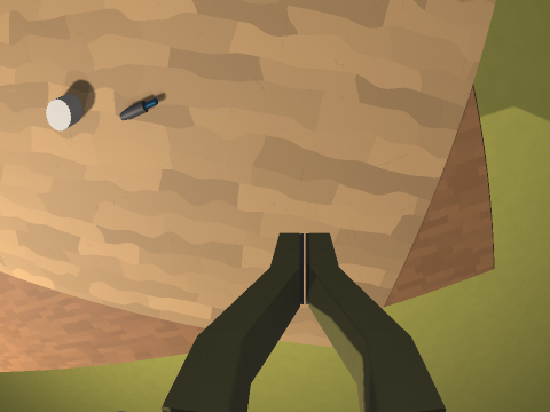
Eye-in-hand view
how far between the plug at pixel (138, 109) and the spot at (500, 134) 112.0 centimeters
Tell me the distance between the camera and the cap at pixel (64, 111). Somewhere near 24.2 centimeters.
Can you see whether the plug at pixel (138, 109) or the spot at (31, 203) is farther from the camera? Looks like the spot at (31, 203).
Is the spot at (354, 214) in excess of 40 centimeters from the lens? Answer yes or no. No.
Camera-to-spot at (111, 49) range? It's roughly 23.6 centimeters from the lens.
Ranking the spot at (468, 180) and the spot at (500, 134) by distance from the camera, which comes out farther? The farther one is the spot at (500, 134).
